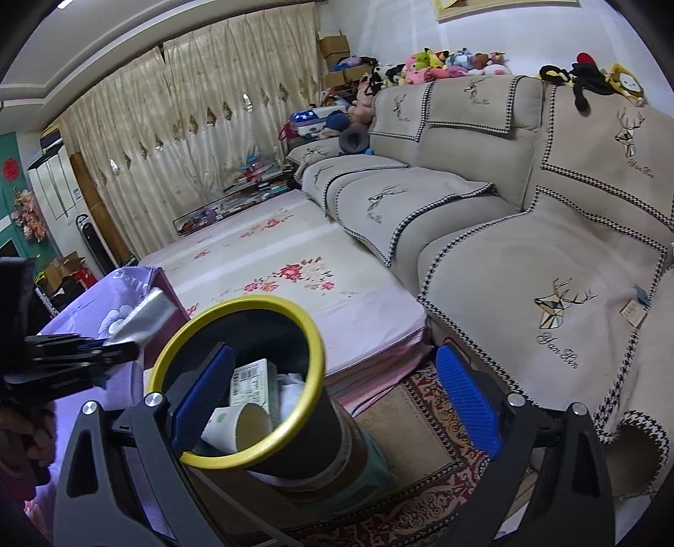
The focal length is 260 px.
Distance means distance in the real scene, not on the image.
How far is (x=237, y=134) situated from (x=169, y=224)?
1205 mm

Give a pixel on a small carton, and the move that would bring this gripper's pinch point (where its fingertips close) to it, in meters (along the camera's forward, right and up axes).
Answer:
(252, 383), offset (0.206, -0.119, -0.119)

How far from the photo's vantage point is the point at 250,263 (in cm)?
140.9

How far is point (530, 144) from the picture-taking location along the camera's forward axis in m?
0.712

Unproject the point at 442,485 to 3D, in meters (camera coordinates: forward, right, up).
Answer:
(0.522, 0.316, -0.618)

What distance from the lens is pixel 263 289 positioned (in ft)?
3.866

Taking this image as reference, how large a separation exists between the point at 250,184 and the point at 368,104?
1333 millimetres

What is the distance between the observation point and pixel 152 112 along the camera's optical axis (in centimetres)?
175.7

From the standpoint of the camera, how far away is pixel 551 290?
1.395 feet

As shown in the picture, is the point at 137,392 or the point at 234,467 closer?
the point at 234,467

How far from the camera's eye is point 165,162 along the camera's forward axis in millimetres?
2110

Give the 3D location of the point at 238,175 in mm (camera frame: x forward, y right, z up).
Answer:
(2495, -1026, 1069)

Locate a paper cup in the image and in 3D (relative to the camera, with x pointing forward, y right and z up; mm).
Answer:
(236, 425), at (230, -105, -162)

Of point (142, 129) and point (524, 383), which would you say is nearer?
point (524, 383)

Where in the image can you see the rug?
[421, 505]

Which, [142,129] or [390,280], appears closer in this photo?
[390,280]

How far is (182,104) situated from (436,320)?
286.2 cm

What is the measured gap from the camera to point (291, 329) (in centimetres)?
31.5

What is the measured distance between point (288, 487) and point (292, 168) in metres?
2.363

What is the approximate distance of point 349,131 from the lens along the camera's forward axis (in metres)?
1.801
